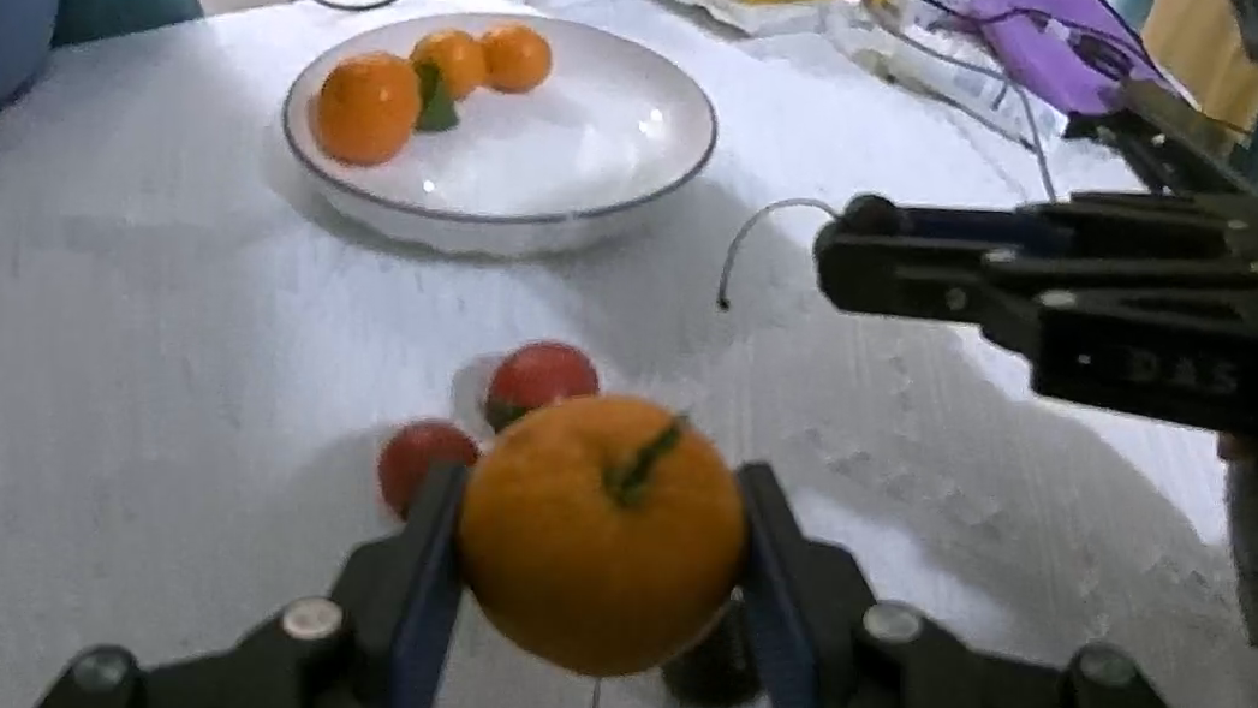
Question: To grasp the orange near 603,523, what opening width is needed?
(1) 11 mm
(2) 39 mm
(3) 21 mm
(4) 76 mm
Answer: (2)

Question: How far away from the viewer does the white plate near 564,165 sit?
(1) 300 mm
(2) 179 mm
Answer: (1)

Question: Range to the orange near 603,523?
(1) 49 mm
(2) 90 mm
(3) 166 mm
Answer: (2)

